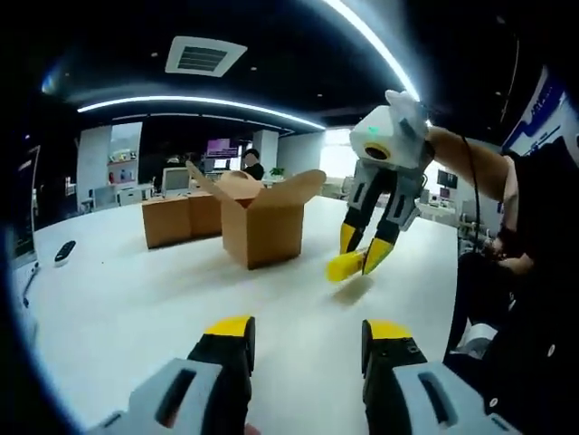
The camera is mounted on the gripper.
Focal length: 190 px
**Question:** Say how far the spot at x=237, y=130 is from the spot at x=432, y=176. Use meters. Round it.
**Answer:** 5.88m

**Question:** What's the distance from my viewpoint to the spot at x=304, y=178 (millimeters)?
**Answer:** 212mm

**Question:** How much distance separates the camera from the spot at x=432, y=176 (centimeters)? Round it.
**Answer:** 367cm

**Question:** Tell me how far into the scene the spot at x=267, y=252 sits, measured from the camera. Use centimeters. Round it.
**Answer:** 26cm

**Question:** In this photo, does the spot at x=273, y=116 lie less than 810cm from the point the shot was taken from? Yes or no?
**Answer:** yes

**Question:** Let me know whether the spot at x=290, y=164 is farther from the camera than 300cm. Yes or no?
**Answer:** yes

